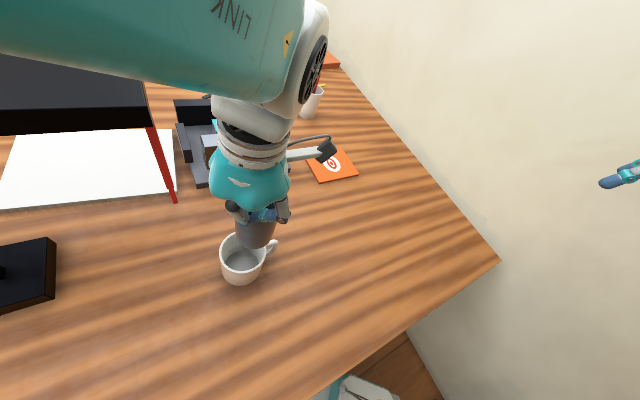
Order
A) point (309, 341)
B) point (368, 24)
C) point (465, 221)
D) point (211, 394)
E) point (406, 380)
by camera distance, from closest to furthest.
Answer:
1. point (211, 394)
2. point (309, 341)
3. point (465, 221)
4. point (368, 24)
5. point (406, 380)

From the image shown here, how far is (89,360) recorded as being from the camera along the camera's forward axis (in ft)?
1.222

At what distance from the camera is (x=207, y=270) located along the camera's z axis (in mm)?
497

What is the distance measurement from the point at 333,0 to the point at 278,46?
153.6 centimetres

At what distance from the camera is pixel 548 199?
683mm

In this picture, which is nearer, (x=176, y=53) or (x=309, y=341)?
(x=176, y=53)

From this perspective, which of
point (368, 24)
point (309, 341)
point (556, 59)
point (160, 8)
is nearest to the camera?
point (160, 8)

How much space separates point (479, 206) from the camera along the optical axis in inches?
33.48

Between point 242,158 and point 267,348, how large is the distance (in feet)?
1.360

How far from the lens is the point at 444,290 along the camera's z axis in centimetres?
64.5

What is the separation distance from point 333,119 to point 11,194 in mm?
880

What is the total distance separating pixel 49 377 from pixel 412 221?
32.93 inches

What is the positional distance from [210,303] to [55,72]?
0.408 meters

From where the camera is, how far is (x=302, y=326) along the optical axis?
0.490 metres

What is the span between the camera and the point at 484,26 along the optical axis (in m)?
0.722

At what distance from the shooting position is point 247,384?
16.24 inches

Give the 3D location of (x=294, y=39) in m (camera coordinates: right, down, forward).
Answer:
(-0.012, -0.074, 0.107)

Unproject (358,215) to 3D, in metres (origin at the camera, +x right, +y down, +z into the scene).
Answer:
(0.116, 0.047, 0.705)

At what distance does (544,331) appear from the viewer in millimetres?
764

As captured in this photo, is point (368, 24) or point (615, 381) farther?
point (368, 24)

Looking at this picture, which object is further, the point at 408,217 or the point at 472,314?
the point at 472,314

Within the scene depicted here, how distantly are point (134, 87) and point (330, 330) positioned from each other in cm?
52.6

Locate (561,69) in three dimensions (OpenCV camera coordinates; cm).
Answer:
(62.4, -33.7, 60.5)
